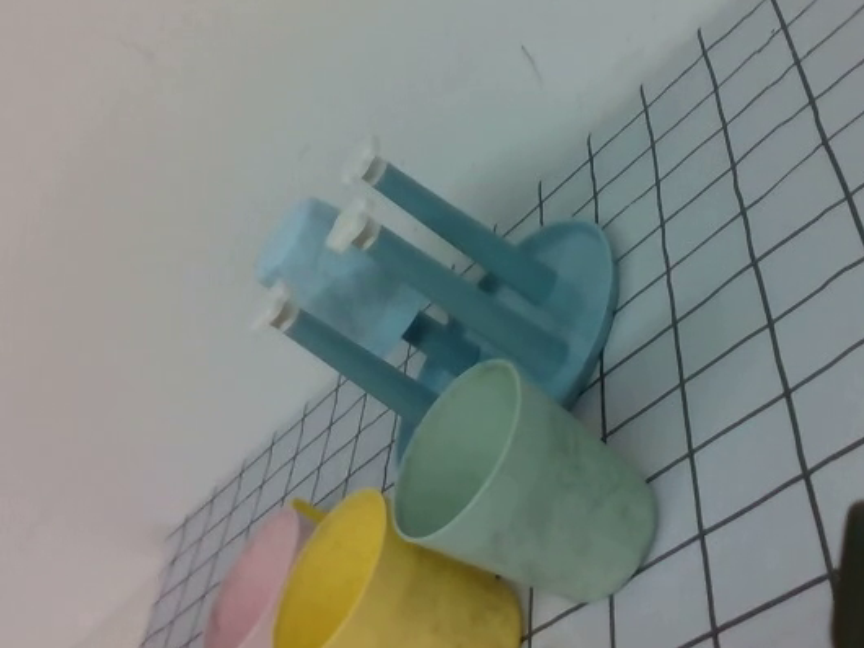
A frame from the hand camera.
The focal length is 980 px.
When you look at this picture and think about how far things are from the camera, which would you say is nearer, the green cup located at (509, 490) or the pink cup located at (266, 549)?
The green cup
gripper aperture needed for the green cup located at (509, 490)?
0.062 metres
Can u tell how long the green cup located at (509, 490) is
0.098 metres
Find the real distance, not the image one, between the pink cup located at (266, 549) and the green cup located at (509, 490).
0.161 metres
